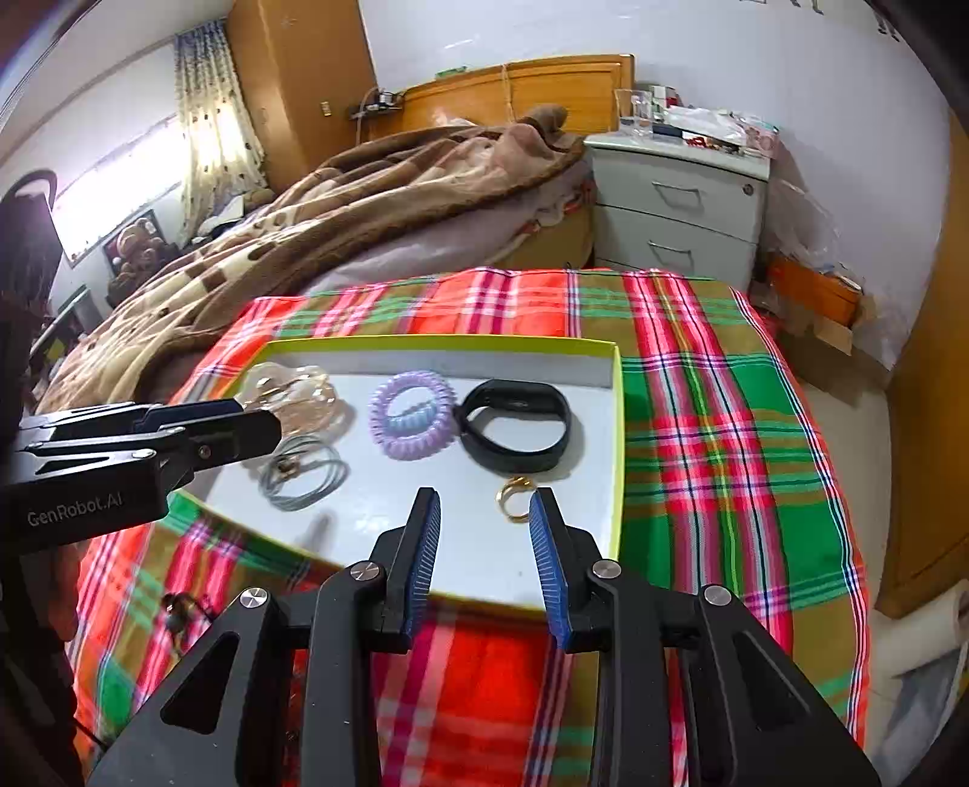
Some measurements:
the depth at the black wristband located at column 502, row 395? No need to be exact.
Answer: About 21 cm
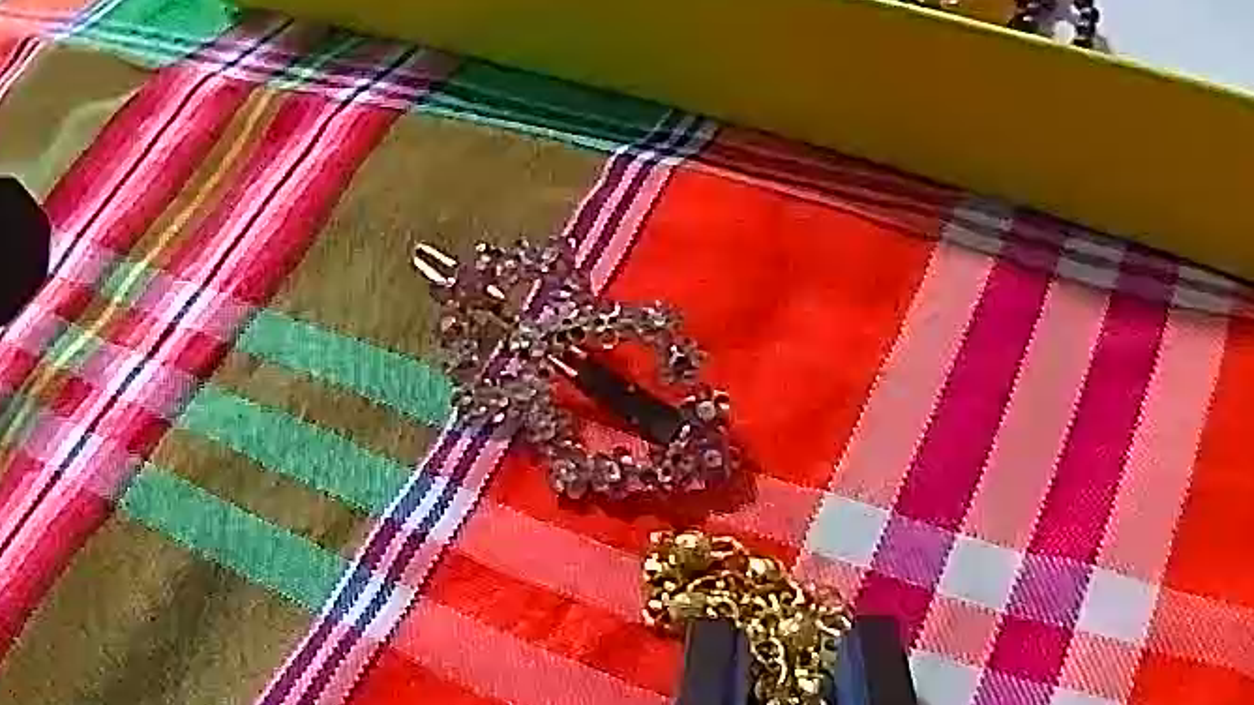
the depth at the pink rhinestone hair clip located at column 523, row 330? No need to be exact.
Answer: About 15 cm
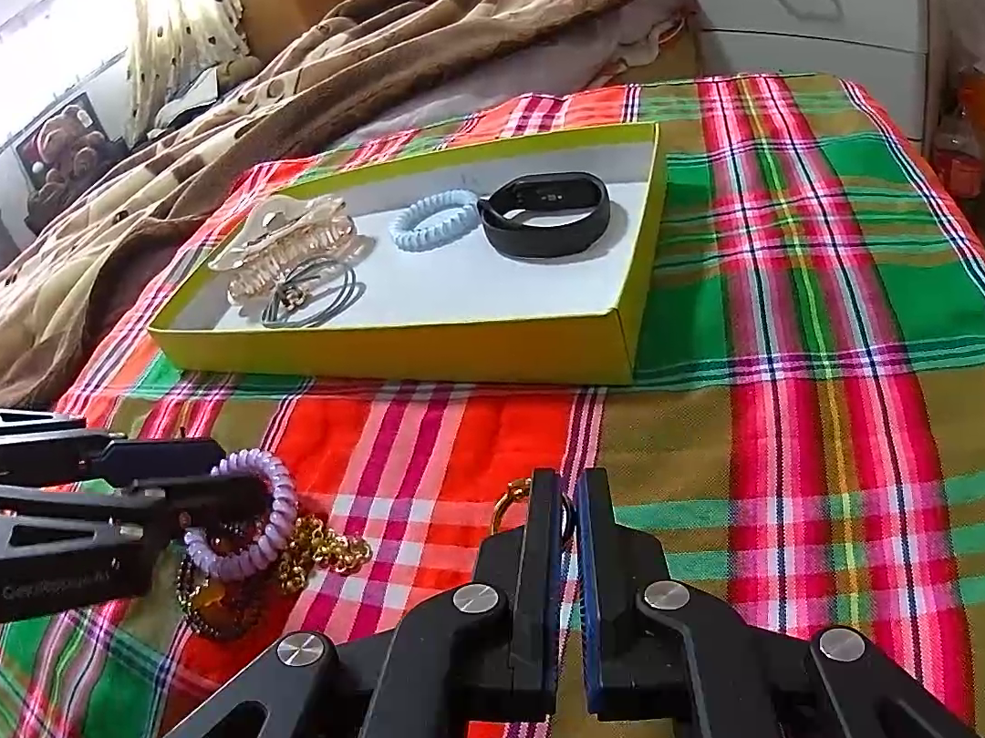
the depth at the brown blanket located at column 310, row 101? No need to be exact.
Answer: About 60 cm
